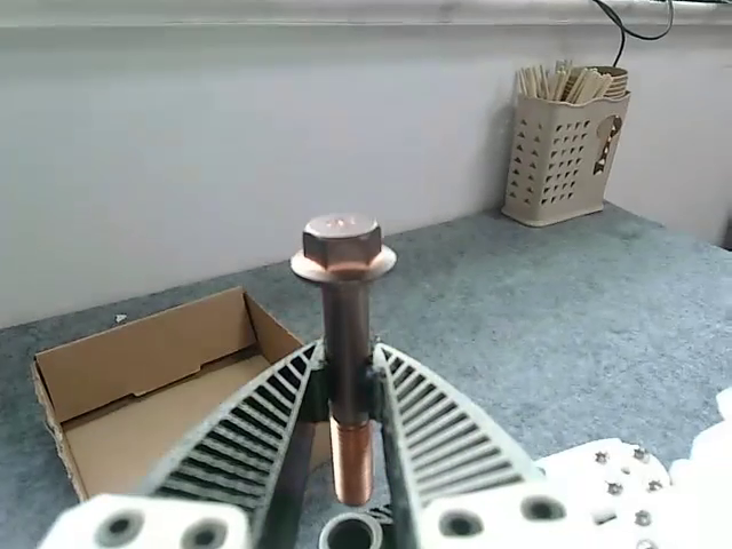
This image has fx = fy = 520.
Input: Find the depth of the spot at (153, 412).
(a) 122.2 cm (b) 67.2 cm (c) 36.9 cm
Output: (c)
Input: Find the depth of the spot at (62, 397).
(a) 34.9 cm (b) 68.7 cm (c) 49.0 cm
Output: (a)
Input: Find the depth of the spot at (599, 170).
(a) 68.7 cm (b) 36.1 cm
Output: (a)
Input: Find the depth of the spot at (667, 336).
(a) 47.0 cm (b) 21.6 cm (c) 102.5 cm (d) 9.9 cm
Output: (a)
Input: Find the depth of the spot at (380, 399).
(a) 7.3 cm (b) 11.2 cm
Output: (b)
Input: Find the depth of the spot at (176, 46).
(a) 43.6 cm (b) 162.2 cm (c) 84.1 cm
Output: (a)
